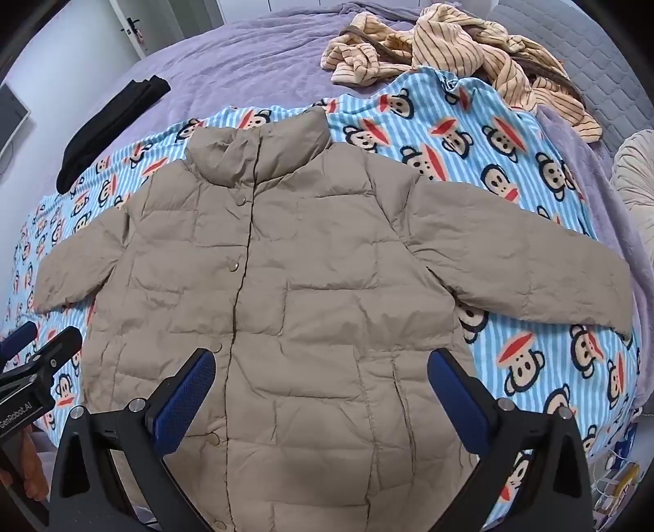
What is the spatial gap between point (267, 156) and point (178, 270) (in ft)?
0.645

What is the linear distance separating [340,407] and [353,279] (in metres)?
0.133

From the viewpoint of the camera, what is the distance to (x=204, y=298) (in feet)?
0.886

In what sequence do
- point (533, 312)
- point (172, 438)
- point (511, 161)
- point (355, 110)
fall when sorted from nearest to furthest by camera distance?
1. point (172, 438)
2. point (533, 312)
3. point (511, 161)
4. point (355, 110)

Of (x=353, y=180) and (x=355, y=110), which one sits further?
(x=355, y=110)

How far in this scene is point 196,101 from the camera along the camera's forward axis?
0.452m

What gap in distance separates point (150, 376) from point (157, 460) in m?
0.248

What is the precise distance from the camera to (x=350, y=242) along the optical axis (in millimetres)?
282

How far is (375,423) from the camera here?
0.212 meters

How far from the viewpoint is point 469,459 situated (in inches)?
7.19

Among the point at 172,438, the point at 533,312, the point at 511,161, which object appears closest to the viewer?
the point at 172,438

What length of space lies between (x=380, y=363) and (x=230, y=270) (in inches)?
7.99

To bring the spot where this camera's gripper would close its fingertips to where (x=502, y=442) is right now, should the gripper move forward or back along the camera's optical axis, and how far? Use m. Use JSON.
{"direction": "back", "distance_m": 0.084}

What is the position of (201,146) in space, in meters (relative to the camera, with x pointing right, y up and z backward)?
(-0.182, 0.204, -0.317)

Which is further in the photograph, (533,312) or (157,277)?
(157,277)

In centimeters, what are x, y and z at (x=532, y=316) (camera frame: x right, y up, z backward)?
(24.9, -4.3, -21.4)

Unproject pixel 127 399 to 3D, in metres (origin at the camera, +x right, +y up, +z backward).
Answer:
(-0.245, -0.152, -0.221)

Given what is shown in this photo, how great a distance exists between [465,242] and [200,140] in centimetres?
40.5

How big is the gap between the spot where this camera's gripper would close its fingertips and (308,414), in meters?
0.129

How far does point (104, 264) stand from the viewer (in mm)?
293

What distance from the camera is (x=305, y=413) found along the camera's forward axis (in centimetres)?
21.7

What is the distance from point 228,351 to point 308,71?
0.628 meters

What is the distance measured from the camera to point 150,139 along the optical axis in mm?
393

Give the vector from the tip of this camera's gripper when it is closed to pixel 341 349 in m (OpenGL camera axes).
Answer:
(0.020, -0.034, -0.115)

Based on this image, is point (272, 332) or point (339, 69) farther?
point (339, 69)

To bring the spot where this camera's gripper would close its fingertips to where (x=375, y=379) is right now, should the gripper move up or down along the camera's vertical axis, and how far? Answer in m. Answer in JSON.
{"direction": "down", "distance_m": 0.063}

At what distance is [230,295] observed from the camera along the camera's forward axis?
0.888ft
